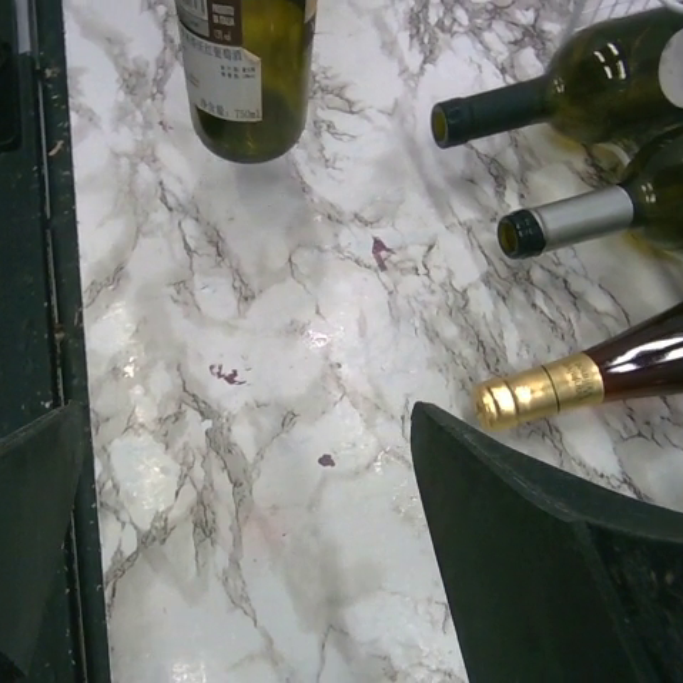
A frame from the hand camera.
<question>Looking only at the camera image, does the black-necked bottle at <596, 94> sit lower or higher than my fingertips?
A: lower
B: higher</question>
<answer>B</answer>
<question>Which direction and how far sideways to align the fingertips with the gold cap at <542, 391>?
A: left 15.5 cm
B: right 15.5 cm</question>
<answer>B</answer>
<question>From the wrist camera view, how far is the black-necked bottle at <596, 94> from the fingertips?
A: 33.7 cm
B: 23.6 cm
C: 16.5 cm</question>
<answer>A</answer>
